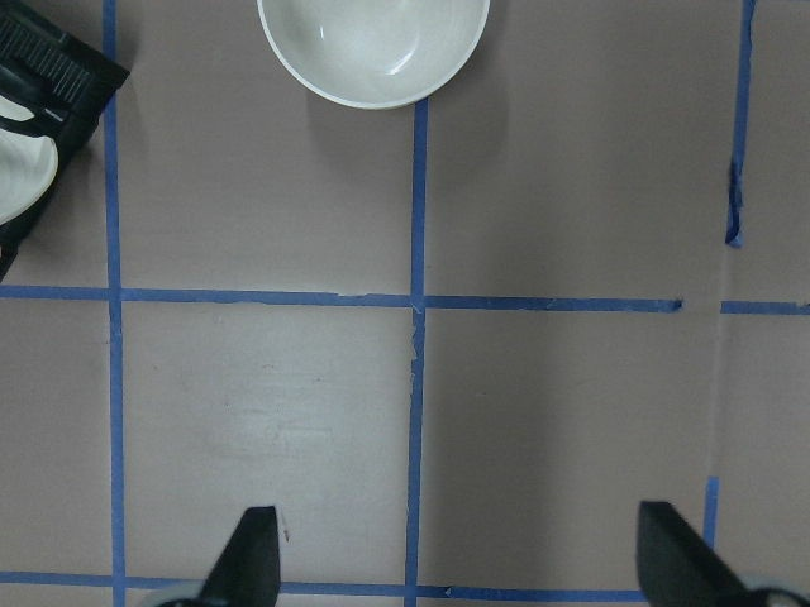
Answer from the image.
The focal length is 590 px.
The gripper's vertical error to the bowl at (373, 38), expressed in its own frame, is 22.3 centimeters up.
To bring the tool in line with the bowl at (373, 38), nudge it left.
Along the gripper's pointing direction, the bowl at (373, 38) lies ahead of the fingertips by 30.2 centimeters.
